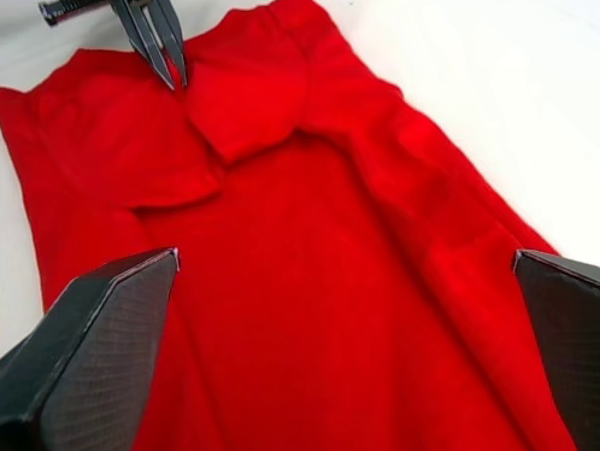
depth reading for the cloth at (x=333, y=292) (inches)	8
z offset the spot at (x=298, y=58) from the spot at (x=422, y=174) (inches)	3
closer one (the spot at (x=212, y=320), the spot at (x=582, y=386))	spot at (x=582, y=386)
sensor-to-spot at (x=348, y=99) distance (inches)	11
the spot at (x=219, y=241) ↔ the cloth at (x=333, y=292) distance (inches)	2
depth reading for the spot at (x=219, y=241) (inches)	9
